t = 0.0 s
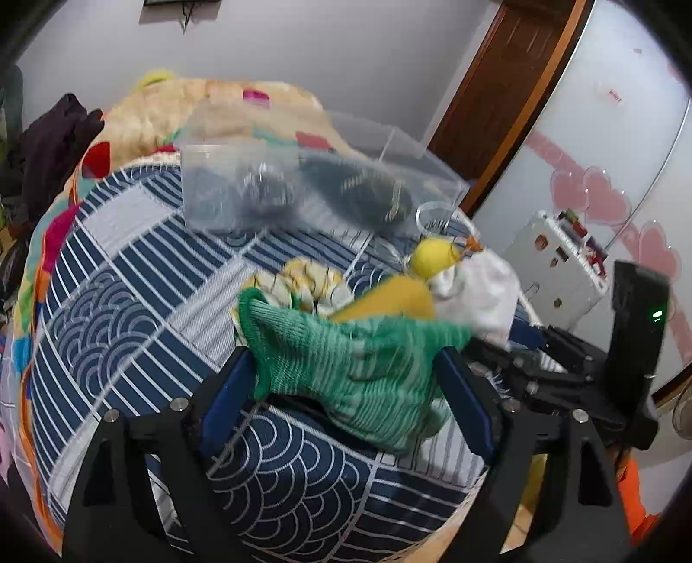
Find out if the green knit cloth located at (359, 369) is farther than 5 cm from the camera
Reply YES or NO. YES.
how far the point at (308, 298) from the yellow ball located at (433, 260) ~10.3 cm.
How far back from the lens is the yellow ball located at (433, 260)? ~20.1 cm.
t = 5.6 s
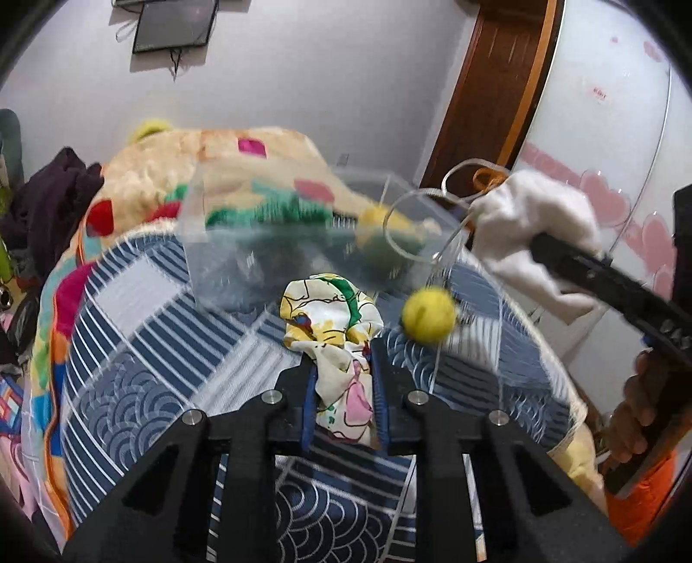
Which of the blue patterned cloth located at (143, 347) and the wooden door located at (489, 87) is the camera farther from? The wooden door.
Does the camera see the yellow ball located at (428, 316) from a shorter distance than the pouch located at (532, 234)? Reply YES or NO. NO.
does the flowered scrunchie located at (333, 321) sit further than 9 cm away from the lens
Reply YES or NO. YES.
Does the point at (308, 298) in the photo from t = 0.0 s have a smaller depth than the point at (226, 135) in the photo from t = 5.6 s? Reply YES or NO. YES.
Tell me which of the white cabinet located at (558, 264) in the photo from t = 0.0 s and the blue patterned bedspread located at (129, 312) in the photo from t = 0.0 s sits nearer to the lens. The blue patterned bedspread.
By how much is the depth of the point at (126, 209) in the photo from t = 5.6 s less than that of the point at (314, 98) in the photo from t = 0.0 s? 33.0 cm.
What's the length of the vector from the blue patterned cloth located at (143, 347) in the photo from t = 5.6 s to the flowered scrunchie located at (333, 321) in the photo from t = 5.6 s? ~14.8 cm.
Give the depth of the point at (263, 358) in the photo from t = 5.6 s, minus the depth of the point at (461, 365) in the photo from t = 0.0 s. 8.2 cm.
